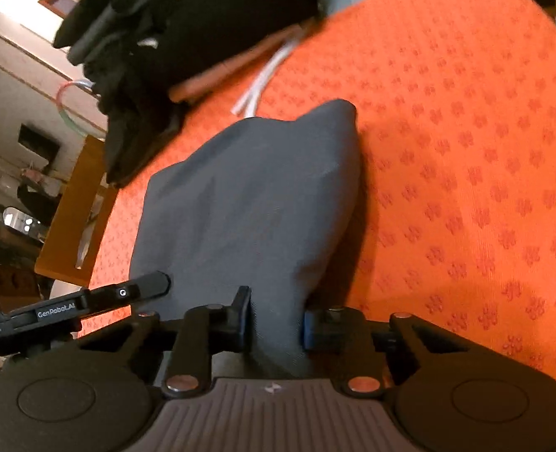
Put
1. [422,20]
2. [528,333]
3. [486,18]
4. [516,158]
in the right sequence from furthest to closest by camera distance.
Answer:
[422,20], [486,18], [516,158], [528,333]

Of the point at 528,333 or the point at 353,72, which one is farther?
the point at 353,72

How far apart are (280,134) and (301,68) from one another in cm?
21.8

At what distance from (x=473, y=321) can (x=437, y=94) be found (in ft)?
0.57

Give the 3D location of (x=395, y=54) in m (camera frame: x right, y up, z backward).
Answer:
(0.117, 0.169, -0.257)

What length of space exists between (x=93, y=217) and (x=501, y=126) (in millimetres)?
888

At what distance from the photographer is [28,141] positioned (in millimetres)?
2970

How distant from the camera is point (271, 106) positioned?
356 mm

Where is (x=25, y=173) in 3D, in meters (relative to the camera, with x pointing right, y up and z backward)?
(-3.724, 0.746, -3.417)

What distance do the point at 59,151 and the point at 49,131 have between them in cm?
42.7

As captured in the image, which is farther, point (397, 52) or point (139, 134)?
point (139, 134)

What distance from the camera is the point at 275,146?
0.18 metres

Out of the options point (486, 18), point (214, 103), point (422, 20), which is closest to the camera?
point (486, 18)

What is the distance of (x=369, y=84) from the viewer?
0.27 metres

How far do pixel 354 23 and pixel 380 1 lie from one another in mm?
54

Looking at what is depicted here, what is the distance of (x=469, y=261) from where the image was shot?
6.08 inches

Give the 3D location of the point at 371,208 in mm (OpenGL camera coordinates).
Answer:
(66, 12, -214)

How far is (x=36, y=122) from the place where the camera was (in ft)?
9.10

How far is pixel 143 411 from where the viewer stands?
0.05m

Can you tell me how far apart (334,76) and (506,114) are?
190 millimetres

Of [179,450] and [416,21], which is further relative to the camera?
[416,21]

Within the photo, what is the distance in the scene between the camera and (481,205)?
16.1 centimetres

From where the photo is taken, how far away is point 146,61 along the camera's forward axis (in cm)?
42.3
